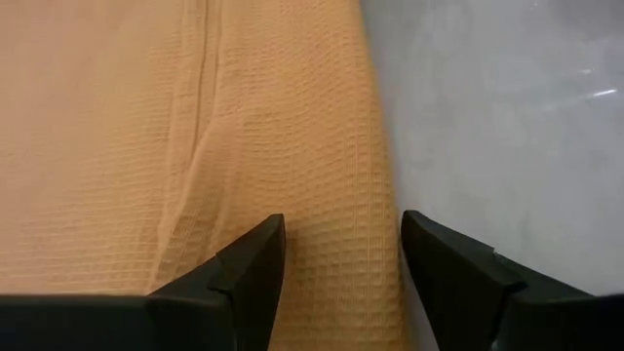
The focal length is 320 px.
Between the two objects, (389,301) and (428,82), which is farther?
(428,82)

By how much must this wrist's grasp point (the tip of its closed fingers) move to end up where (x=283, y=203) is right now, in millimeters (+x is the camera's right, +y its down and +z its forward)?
(-22, -10, 9)

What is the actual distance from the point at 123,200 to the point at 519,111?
0.164 m

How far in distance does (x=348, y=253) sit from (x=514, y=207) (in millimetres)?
56

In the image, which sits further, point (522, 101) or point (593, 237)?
point (522, 101)

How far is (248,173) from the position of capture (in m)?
0.128

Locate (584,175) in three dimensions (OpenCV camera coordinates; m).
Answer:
(0.088, -0.001, 0.102)

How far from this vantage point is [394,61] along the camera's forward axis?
0.134 m

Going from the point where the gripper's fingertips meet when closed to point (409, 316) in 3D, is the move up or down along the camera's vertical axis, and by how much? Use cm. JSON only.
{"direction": "down", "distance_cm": 2.6}

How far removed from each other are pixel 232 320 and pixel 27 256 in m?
0.131

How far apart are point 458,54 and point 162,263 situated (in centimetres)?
14.4

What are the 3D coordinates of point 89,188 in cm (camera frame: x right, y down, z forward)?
(-10.3, 0.5, 14.3)

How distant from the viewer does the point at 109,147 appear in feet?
0.491

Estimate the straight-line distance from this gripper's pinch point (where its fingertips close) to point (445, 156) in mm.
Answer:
46

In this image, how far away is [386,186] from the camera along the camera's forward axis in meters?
0.109

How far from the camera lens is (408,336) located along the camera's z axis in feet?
0.320

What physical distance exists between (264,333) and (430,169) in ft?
0.251

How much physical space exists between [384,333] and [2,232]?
16.9cm

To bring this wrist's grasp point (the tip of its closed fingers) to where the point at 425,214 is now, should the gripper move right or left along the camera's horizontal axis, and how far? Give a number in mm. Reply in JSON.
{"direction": "right", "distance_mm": 27}

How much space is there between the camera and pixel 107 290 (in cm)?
12.1

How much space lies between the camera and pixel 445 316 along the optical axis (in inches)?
3.11

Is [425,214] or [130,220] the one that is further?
[130,220]

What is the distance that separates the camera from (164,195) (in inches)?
5.27

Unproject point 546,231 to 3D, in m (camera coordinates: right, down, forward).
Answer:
(0.072, 0.017, 0.098)

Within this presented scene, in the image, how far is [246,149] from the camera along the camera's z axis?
0.131 metres
